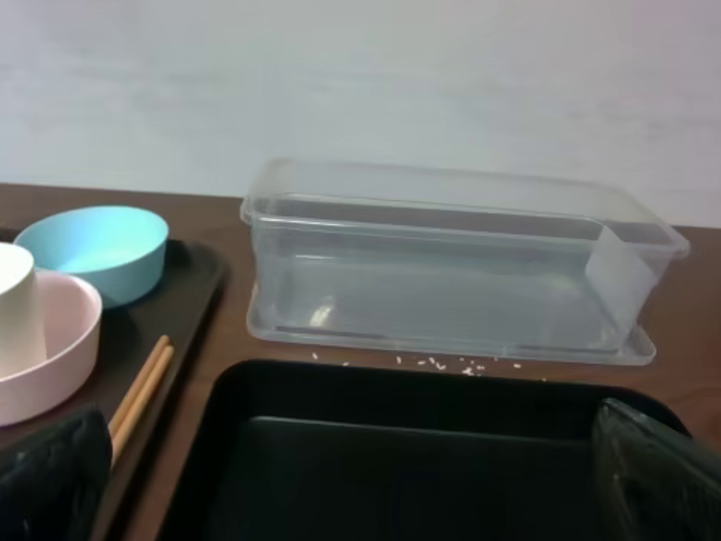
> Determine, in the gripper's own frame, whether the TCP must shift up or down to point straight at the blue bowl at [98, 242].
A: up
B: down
B
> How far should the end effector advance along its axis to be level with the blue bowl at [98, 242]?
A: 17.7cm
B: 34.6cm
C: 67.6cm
B
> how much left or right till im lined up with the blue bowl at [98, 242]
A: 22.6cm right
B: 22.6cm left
B
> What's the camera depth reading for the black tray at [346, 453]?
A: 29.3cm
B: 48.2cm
A
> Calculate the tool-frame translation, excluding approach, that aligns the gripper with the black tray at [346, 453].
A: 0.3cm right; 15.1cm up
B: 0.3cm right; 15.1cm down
B
